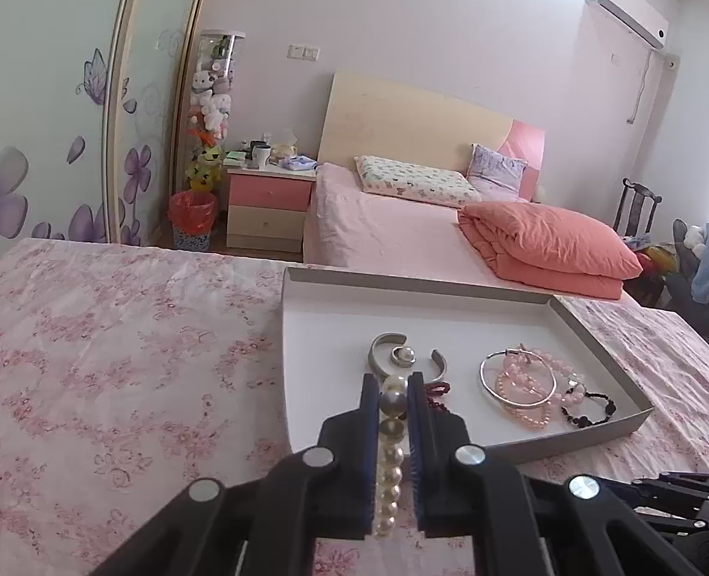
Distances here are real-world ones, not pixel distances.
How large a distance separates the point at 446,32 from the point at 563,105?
1.03 m

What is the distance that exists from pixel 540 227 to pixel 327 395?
1219 millimetres

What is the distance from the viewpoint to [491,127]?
83.05 inches

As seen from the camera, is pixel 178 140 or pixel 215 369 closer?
pixel 215 369

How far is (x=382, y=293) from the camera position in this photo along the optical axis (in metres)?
0.38

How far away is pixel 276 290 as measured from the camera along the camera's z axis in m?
0.38

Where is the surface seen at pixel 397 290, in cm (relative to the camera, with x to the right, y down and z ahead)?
(4.4, 0.2, 38.2)

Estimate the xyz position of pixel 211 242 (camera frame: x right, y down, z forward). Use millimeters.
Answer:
(-807, -256, 1974)

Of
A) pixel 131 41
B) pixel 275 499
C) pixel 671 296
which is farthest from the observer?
pixel 671 296

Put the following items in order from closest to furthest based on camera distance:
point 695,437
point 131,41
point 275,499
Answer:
point 275,499 < point 695,437 < point 131,41

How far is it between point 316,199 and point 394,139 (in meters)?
0.69

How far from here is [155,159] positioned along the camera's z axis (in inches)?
65.86

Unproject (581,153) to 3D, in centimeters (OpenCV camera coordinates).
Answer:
(172.2, -105.7, 233.5)

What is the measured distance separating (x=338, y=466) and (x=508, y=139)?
252.7 centimetres

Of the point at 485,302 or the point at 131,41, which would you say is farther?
the point at 131,41

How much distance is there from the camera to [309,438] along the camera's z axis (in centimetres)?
22.9

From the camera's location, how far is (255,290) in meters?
0.37

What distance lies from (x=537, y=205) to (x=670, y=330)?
103.1cm

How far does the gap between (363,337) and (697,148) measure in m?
3.16

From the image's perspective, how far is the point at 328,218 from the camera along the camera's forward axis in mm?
1490

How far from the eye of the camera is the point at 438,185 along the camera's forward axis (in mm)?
1864

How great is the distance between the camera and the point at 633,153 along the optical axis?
7.792ft

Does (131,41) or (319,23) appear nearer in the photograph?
(131,41)
